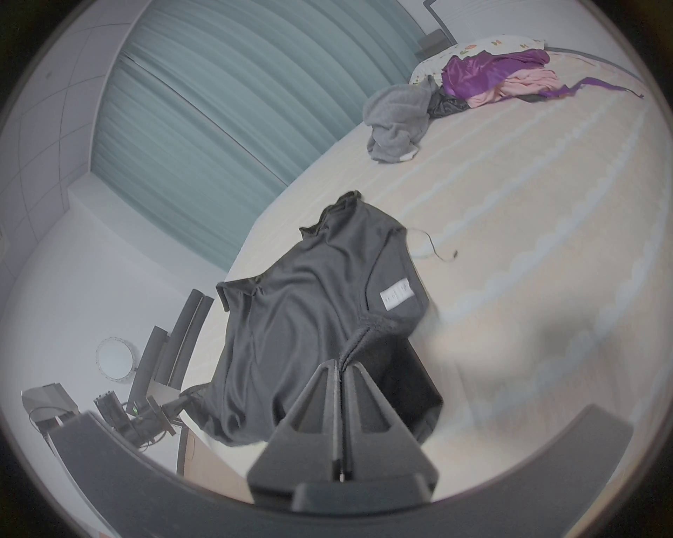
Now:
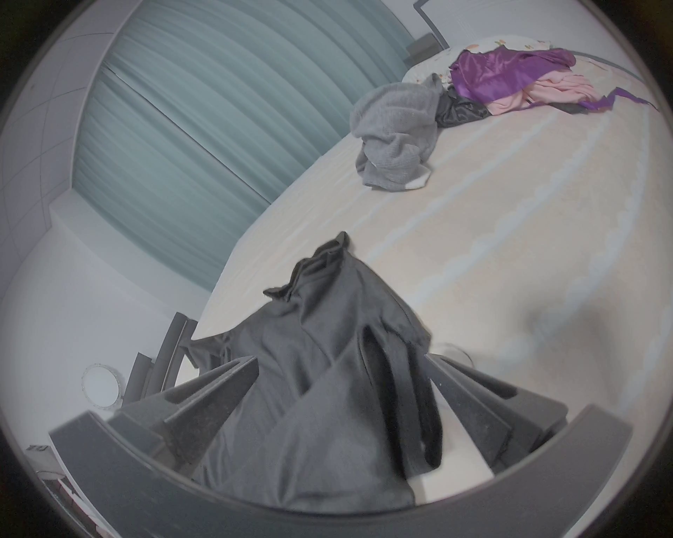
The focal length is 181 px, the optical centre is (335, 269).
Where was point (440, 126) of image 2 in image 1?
[431, 117]
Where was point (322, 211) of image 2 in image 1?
[340, 181]
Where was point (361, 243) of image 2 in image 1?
[368, 195]
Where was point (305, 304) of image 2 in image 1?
[331, 230]
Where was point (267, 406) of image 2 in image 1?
[299, 302]
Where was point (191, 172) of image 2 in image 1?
[212, 155]
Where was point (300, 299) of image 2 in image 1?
[327, 229]
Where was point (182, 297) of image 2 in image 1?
[197, 274]
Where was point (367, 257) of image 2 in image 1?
[372, 202]
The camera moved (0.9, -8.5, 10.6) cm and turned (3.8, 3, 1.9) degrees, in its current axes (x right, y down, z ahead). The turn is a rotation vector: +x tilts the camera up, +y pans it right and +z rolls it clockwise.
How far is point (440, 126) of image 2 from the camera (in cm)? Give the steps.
Same point in image 1: (431, 117)
Lens distortion: too large to triangulate
Depth ≈ 25.6 cm
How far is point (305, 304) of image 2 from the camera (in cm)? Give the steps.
Same point in image 1: (331, 230)
Lens distortion: small
Corrected for the turn = (331, 230) rotated by (-3.8, -3, -1.9) degrees = (321, 243)
Disparity in y = 243 - 304 = -61 px
Pixels from centre = 243 - 269 = -26 px
Depth = (focal length × move down - pixels from centre × move ahead) / disparity = (181 × (-8.5) - (-26) × 10.6) / (-61) = (-1538.5 - (-275.6)) / (-61) = -1262.9 / (-61) = 20.7 cm
